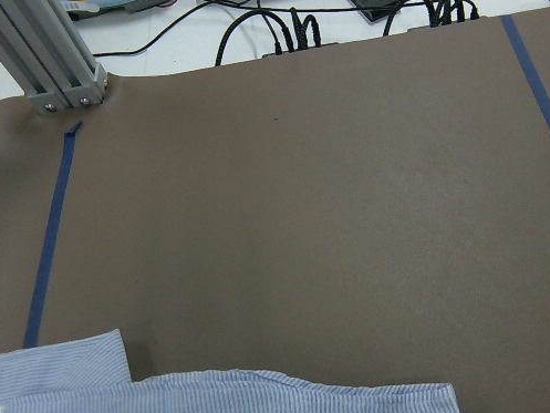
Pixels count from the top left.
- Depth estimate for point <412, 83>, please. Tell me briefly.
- Measured from the camera, point <412, 83> is 433 millimetres away.
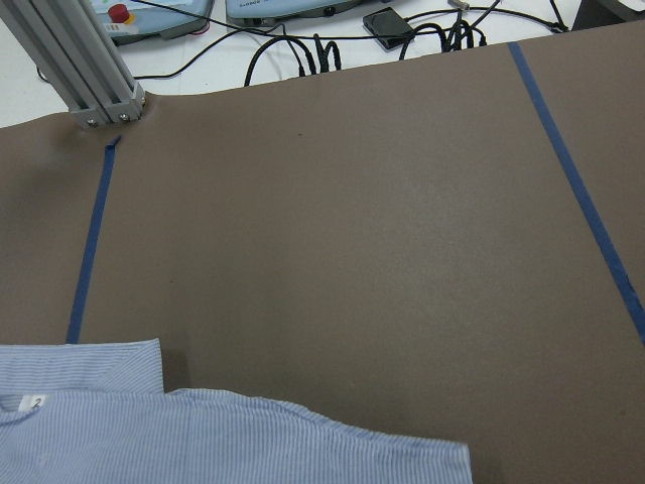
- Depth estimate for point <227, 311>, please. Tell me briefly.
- Measured from the camera, point <227, 311> is 345 millimetres away.
